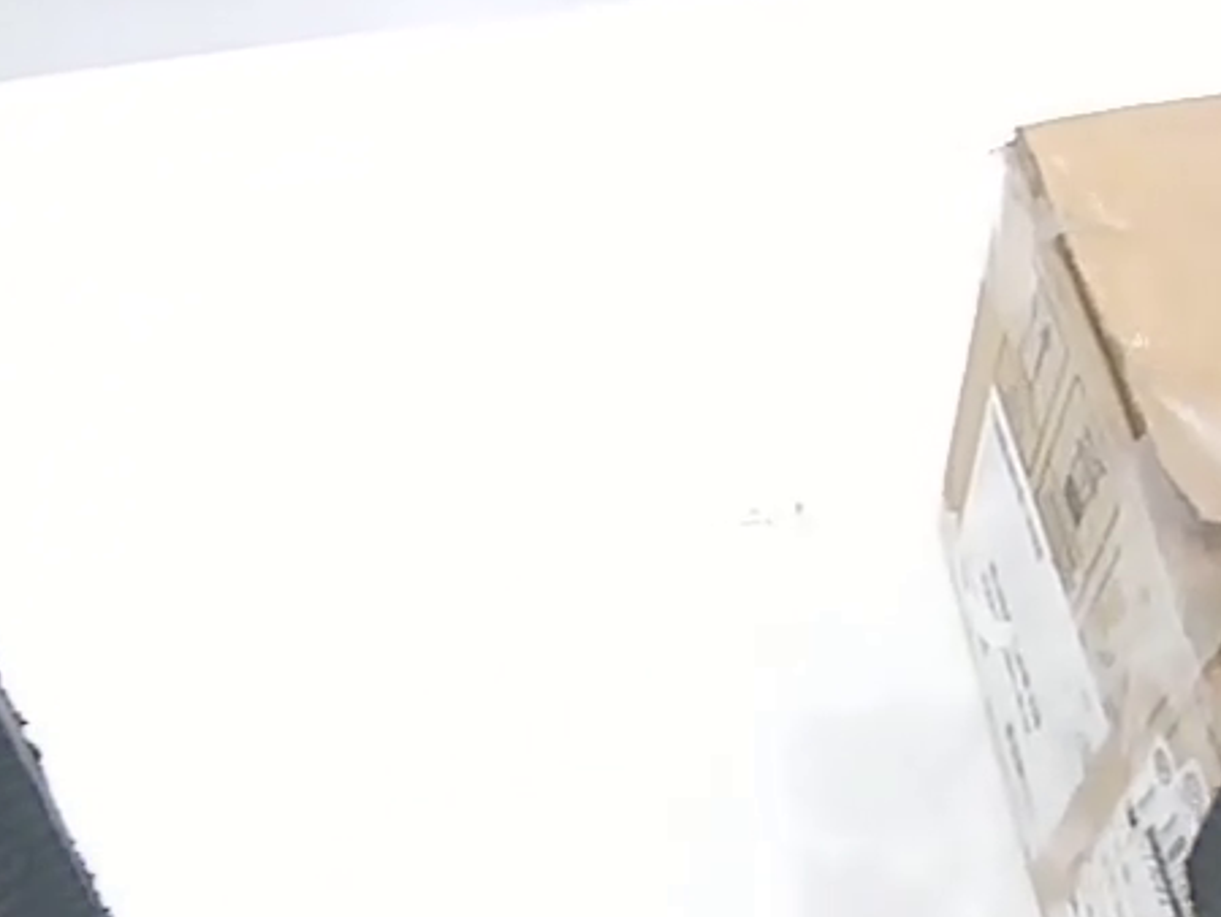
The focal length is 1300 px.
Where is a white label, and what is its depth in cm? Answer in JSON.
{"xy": [1024, 636], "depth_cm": 33.7}
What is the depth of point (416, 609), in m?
0.44
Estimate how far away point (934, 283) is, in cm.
48.8
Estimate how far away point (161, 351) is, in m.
0.50
